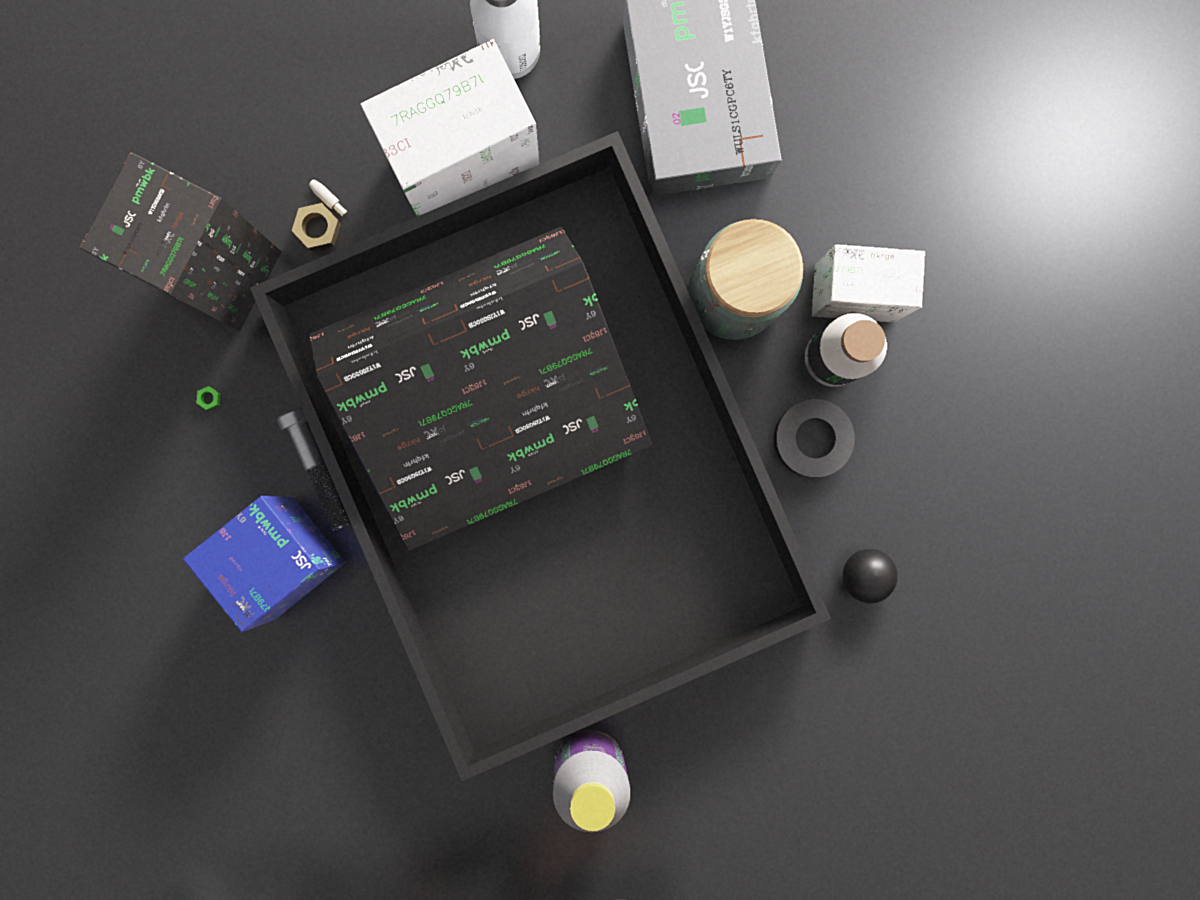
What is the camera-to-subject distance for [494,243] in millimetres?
1187

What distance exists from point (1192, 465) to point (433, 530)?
0.609 m

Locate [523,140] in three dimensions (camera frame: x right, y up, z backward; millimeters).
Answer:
(-54, 220, -1055)

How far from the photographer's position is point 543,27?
1198 millimetres

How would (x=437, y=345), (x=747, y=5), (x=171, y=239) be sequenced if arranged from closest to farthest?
(x=171, y=239), (x=437, y=345), (x=747, y=5)

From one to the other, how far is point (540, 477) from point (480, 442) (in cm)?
5.7

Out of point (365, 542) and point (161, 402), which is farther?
point (161, 402)

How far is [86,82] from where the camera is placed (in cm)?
118.8

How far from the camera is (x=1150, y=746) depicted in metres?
1.186

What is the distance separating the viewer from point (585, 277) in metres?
1.044

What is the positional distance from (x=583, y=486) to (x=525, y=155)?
264 millimetres

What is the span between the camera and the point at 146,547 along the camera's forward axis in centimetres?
117.6

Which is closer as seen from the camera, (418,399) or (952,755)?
(418,399)

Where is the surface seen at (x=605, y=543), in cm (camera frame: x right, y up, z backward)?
(0.4, -7.4, -118.0)

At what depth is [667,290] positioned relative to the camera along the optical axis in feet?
3.816

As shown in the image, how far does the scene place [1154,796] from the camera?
3.886 ft

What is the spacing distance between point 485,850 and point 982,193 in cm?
65.9
